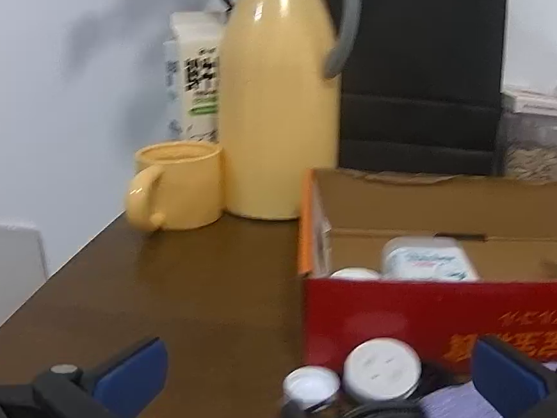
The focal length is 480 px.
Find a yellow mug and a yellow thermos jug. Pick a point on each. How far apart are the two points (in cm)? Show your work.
Yellow mug: at (175, 191), depth ~ 48.0 cm
Yellow thermos jug: at (282, 59), depth ~ 47.2 cm
Gap across the image ~ 17.6 cm
Depth gap = 48.0 - 47.2 = 0.8 cm
Distance = sqrt(gap across the image**2 + depth gap**2) = sqrt(17.6**2 + 0.8**2) = 17.6 cm
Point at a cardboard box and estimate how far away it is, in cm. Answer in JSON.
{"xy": [531, 301], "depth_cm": 26.4}
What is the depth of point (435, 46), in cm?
59.5
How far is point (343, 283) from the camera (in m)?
0.258
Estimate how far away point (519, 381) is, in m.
0.106
